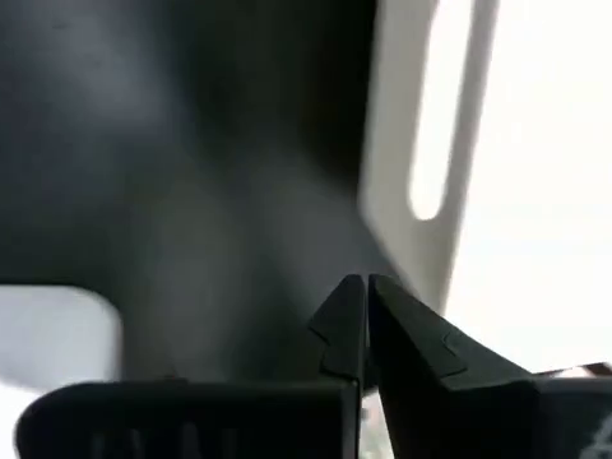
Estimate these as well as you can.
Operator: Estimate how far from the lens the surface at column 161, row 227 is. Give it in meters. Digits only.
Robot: 0.203
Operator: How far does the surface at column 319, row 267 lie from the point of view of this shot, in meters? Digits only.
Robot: 0.227
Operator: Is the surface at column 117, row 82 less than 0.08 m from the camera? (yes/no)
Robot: no
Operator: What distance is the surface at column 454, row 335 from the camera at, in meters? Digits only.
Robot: 0.070
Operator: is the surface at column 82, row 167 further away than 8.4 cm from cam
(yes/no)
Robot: yes
